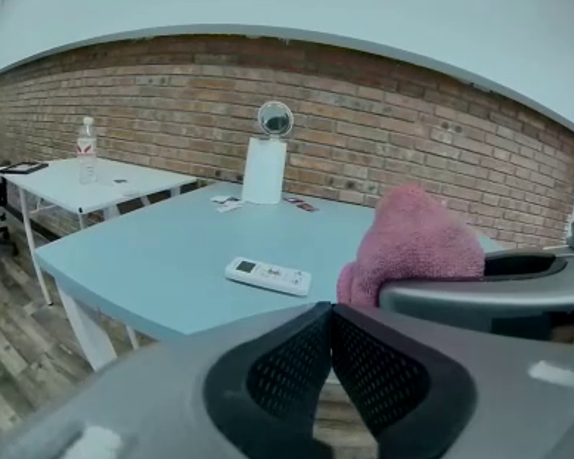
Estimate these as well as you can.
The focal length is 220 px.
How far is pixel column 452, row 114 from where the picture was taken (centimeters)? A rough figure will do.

73

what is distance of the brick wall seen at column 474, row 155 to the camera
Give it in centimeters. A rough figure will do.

77

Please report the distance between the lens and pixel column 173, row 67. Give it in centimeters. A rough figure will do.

90

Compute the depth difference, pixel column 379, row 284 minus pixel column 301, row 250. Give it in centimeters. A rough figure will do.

-37

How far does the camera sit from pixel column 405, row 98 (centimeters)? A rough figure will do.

76

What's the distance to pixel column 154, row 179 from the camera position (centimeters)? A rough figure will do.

91

